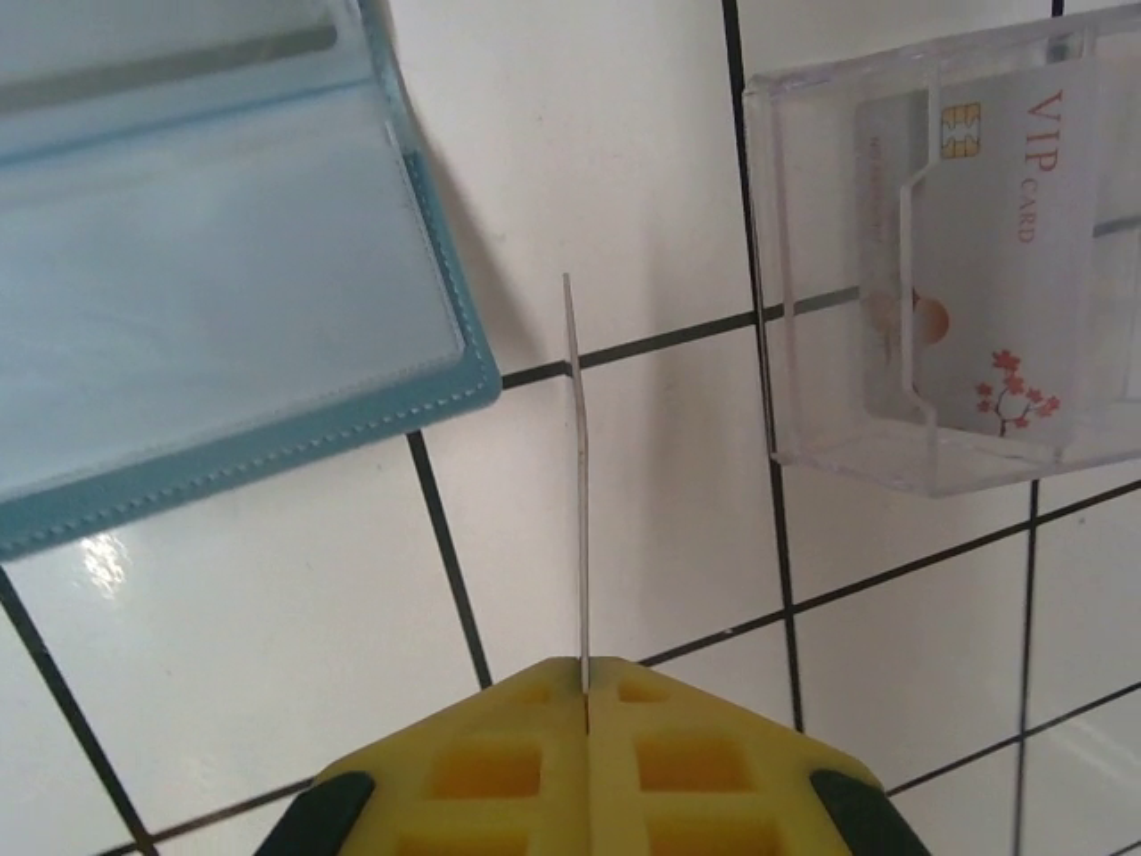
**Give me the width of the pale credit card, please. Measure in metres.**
0.055

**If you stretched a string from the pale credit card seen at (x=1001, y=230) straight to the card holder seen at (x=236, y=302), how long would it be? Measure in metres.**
0.174

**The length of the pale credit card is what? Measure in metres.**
0.084

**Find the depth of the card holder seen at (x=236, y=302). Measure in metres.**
0.150

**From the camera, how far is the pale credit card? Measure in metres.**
0.163

